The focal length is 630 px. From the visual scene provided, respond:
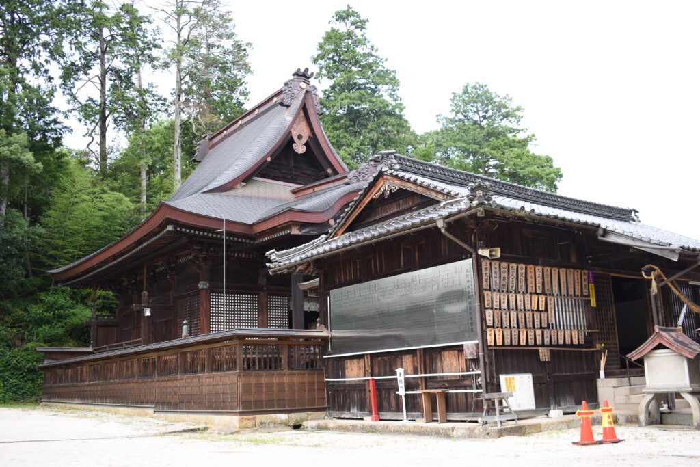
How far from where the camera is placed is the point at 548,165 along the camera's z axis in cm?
3597

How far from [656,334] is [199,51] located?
116ft

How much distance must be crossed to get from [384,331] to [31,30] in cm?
2858

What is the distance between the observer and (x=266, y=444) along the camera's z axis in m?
9.57

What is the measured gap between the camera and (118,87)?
3616 cm

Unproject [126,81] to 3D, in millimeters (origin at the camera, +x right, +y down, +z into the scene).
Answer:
(-12849, -8749, 36375)

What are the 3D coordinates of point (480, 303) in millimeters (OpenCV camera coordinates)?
(2117, 1128, 10250)

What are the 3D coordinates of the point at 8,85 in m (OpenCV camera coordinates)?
(-13.74, -5.94, 25.50)

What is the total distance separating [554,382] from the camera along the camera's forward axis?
11.0 metres

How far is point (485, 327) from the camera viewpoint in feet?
33.3

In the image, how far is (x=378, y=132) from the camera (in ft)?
115

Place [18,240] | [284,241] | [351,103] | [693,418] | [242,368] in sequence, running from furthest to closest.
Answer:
[351,103], [18,240], [284,241], [242,368], [693,418]

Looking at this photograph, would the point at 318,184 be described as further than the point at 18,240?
No

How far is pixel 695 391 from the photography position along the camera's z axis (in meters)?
9.36

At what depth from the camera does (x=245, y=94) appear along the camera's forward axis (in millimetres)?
40969

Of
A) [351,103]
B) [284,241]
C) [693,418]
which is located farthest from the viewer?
[351,103]

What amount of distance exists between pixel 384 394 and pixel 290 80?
1296cm

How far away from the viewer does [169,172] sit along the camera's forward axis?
38.5 metres

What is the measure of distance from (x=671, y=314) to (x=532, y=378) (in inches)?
180

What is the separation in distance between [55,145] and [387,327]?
24177 mm

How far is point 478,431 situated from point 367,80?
95.8 ft

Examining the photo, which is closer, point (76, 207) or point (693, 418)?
point (693, 418)

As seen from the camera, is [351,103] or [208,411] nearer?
[208,411]
